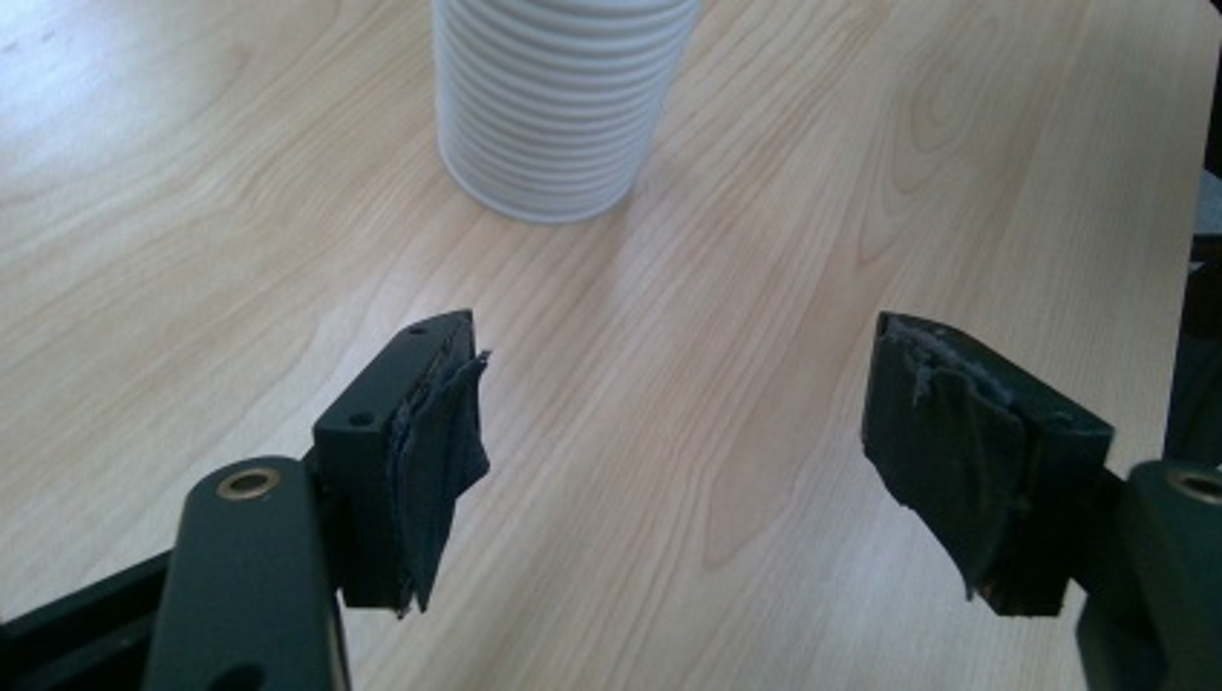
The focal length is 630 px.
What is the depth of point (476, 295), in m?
0.194
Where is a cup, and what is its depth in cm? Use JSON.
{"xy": [557, 67], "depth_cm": 15.4}
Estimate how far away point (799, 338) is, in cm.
21.2
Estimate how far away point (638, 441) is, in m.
0.184
